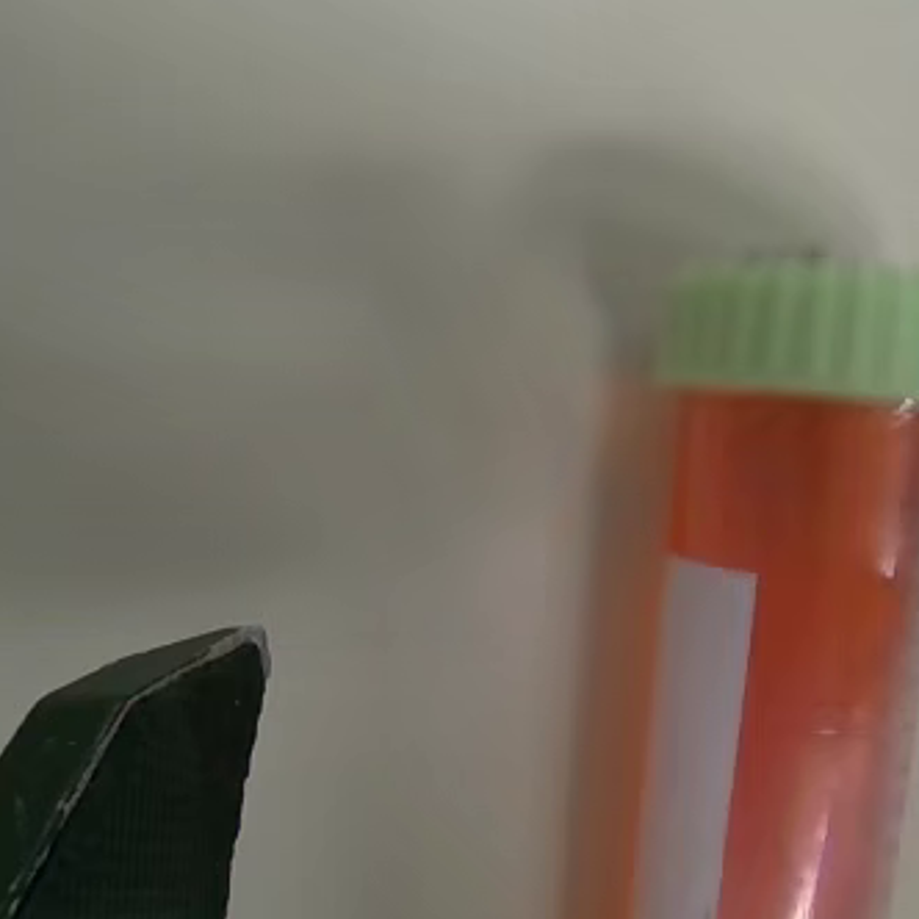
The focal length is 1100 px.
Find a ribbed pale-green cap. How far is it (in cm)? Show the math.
Pixel: (831, 333)
Opposite edges: (827, 395), (836, 265)
Size in pixels = sqrt((836 - 827)^2 + (395 - 265)^2) = 130 px
True size: about 1.3 cm
Distance = focal length * true size / size in pixels = 1100 * 1.3 / 130 = 11.0 cm
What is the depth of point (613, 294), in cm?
12.6
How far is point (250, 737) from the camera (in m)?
0.097
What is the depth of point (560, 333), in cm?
12.7
